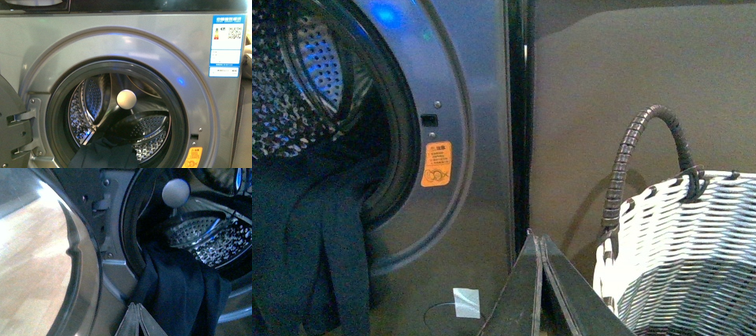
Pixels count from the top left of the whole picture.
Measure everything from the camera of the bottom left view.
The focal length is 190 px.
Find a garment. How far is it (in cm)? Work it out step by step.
Position in the image: (179, 295)
Opposite edges: (136, 287), (219, 317)
Apparent size = √((219 − 136)² + (317 − 287)²) = 88 px
True size ≈ 22.2 cm
Depth = focal length × true size ÷ apparent size = 190 × 22.2 ÷ 88 = 47.9 cm
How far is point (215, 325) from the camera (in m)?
0.480
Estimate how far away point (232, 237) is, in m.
0.679
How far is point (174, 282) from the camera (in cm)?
45.3
